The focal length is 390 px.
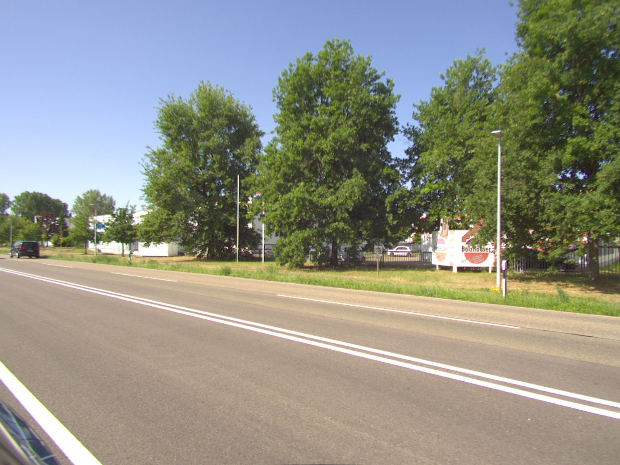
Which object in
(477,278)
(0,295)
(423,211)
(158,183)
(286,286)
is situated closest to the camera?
(0,295)

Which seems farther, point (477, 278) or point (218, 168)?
point (218, 168)

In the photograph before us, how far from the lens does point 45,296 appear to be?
10342 mm

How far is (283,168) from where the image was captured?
23.4 metres

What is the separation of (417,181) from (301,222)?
8758 mm

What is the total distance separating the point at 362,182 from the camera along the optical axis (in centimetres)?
2067

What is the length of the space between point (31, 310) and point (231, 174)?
2627 centimetres

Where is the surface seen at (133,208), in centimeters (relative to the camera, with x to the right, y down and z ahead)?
(-2261, -300, 5032)

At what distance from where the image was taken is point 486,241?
691 inches

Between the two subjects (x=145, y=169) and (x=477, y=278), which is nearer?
(x=477, y=278)

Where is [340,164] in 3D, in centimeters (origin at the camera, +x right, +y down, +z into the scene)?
(200, -429, 2507)

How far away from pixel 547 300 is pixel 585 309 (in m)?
1.15

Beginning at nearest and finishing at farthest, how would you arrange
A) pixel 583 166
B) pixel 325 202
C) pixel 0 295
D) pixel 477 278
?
pixel 0 295 < pixel 583 166 < pixel 477 278 < pixel 325 202

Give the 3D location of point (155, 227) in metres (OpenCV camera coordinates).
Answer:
(-12.42, -0.39, 31.68)

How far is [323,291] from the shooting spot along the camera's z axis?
12245 millimetres

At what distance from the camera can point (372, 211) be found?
23.6 meters

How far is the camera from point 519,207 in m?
15.6

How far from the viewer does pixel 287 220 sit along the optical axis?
22.7m

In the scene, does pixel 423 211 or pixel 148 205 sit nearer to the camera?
pixel 423 211

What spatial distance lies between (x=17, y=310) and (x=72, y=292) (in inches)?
106

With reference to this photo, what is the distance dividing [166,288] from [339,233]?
1151cm

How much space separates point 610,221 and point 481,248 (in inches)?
242

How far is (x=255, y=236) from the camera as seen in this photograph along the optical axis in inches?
1358
